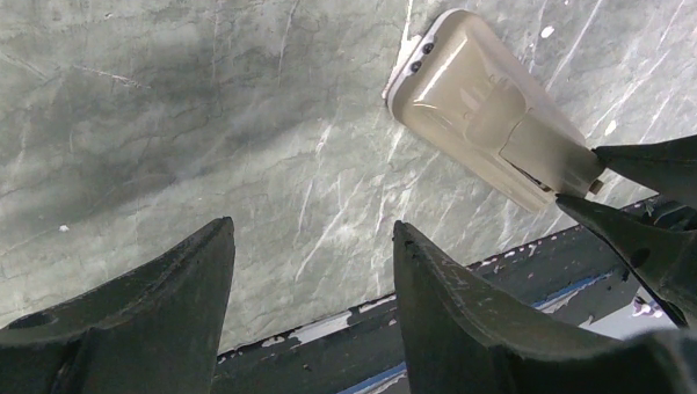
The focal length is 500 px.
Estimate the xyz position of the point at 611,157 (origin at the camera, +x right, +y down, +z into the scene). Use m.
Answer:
(0.116, -0.018, 0.223)

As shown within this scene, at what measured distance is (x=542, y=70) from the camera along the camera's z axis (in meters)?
0.24

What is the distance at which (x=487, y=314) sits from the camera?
8.2 centimetres

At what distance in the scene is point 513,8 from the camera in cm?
21.1

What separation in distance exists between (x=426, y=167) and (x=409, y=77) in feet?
0.17

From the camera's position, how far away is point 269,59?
0.533 feet

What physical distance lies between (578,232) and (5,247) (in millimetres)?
332

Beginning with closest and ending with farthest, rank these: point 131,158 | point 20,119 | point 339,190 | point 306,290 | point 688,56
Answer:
1. point 20,119
2. point 131,158
3. point 339,190
4. point 306,290
5. point 688,56

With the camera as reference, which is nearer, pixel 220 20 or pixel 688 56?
pixel 220 20

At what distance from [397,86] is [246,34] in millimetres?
68

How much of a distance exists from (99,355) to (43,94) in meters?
0.10

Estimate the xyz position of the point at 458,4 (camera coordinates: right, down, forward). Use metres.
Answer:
(0.043, -0.076, 0.193)

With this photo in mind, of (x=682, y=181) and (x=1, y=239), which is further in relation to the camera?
(x=682, y=181)

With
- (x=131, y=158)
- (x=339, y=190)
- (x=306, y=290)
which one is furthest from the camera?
(x=306, y=290)

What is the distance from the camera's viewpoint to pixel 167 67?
0.15 metres

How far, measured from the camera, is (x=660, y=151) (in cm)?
19.8

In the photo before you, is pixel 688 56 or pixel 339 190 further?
pixel 688 56

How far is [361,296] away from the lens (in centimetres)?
25.4

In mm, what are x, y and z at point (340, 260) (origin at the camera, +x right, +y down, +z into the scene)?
(-4, 29, 231)

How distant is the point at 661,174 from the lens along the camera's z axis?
0.664ft

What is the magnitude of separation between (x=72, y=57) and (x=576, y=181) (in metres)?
0.21

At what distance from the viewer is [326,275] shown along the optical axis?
232mm

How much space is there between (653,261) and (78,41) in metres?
0.19
